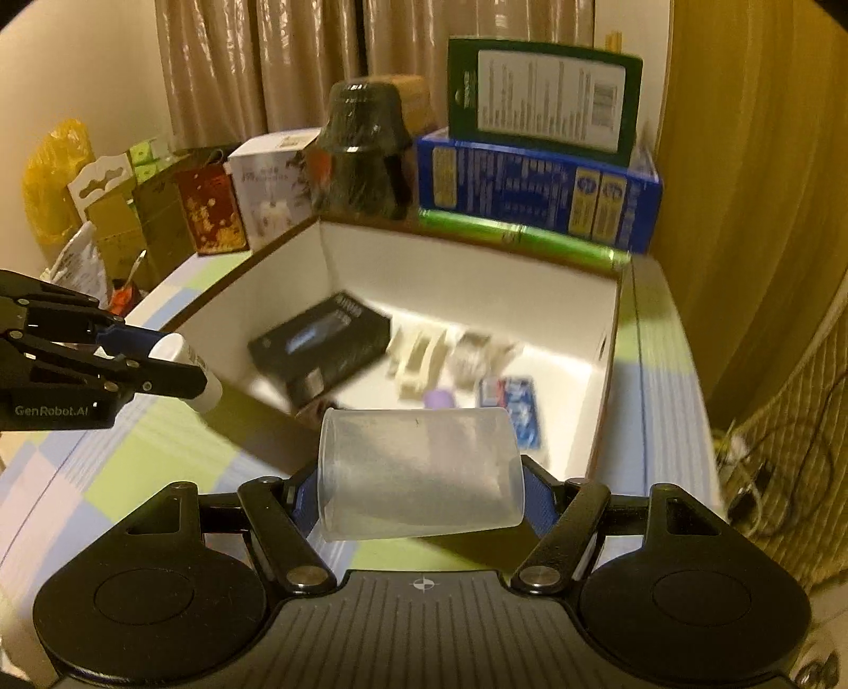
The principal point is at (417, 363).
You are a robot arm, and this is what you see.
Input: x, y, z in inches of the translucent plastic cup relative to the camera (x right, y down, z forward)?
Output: (-0.2, 1.3, 4.8)
